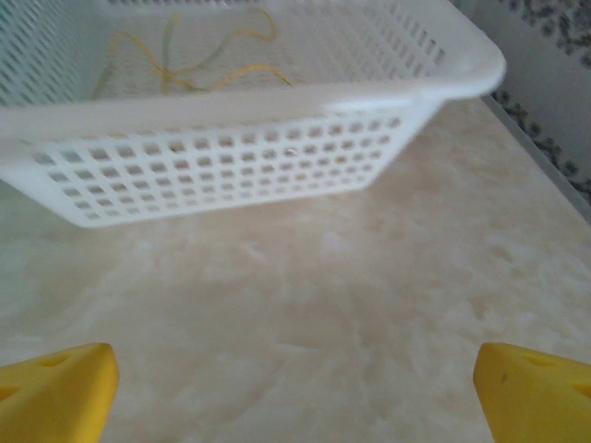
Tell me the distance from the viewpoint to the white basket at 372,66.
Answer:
25.6 cm
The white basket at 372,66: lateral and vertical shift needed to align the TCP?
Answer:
5.5 cm right / 6.2 cm up
